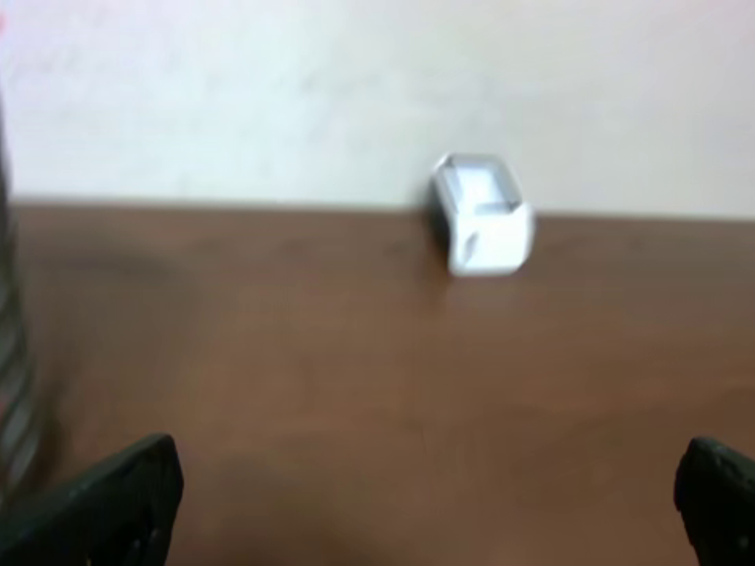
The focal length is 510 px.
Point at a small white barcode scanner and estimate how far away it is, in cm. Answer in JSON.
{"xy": [486, 220], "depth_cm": 52.2}
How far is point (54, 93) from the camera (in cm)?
48.6
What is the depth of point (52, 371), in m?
0.348
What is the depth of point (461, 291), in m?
0.514
